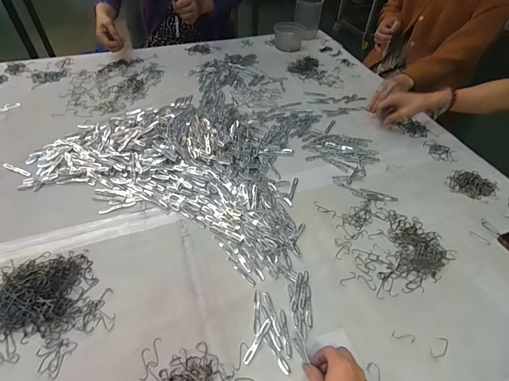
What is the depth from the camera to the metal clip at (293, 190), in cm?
66.0
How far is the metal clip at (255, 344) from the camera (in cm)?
45.1
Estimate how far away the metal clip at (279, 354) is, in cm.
44.2
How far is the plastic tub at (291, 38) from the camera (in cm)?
111.6
